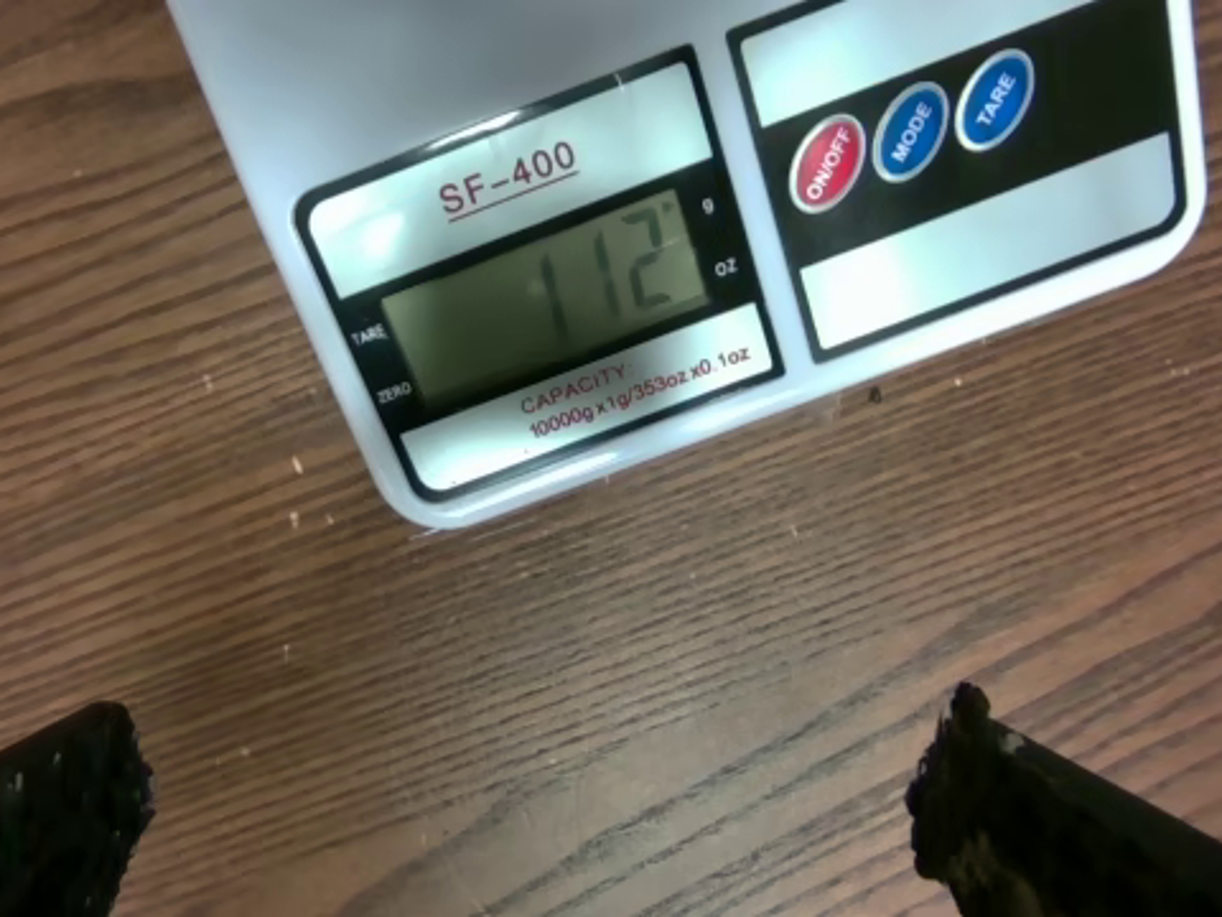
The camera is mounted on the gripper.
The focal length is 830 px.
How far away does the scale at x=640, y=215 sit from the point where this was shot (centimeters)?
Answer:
That's 14 cm.
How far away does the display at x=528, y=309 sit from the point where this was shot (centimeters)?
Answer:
That's 14 cm.
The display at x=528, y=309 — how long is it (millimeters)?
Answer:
51 mm end to end.
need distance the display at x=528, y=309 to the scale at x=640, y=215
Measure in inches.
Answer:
I'd say 1 in.
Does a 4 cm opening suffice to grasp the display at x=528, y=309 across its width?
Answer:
Yes
